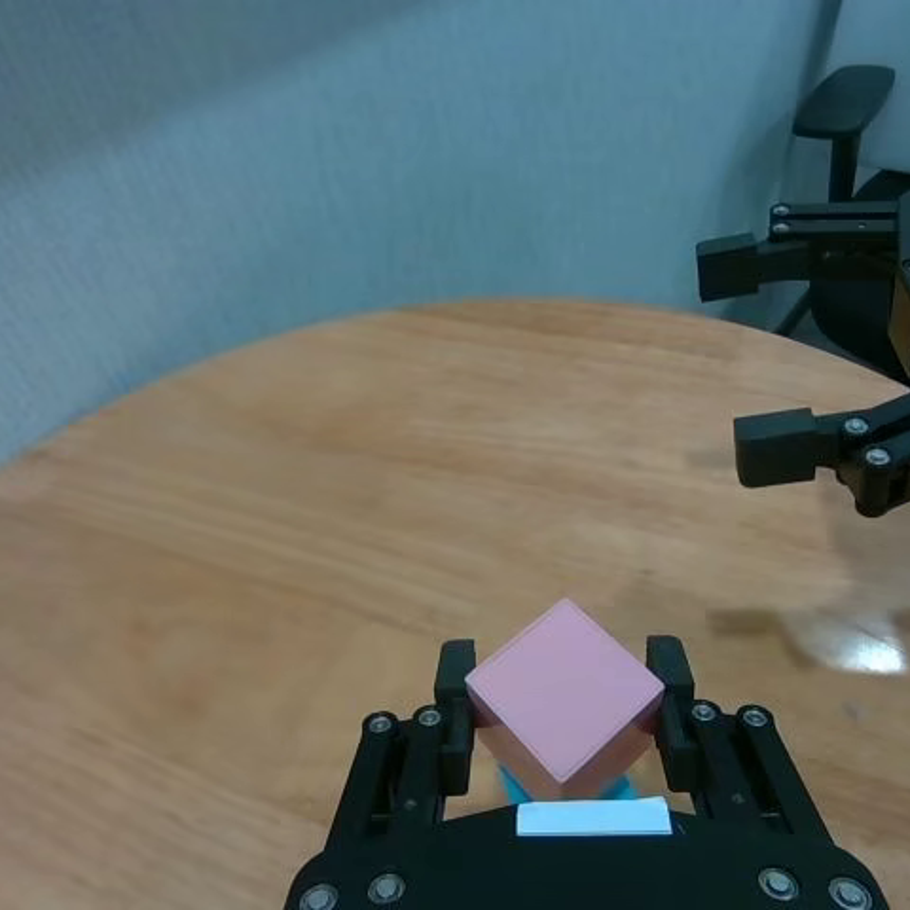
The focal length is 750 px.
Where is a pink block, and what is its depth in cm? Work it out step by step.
Position in the image: (562, 692)
Edges: (503, 647), (626, 770)
Size in pixels = √((626 - 503)² + (770 - 647)²) = 174 px
True size ≈ 3.7 cm
Distance from the camera = focal length · true size / size in pixels = 750 · 3.7 / 174 = 15.9 cm
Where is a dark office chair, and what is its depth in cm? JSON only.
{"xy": [846, 105], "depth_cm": 96.4}
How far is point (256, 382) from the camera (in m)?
0.416
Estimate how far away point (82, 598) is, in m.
0.322
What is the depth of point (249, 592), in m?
0.315
